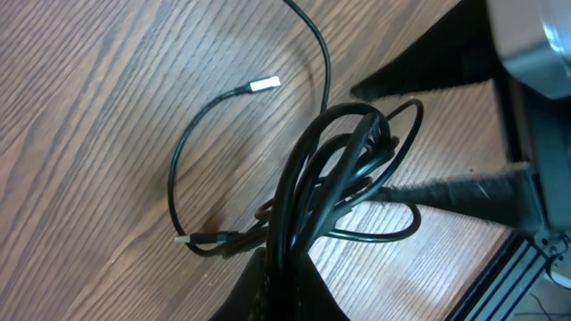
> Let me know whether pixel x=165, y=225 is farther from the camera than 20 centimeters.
Yes
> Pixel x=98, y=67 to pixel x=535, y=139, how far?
30.0 centimeters
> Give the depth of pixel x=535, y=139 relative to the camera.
10.5 centimeters
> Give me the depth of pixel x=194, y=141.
27.3 centimeters
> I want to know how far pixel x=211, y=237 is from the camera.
28.1 centimeters
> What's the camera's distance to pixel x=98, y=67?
24.8 centimeters
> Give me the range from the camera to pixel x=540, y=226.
10.4 centimeters
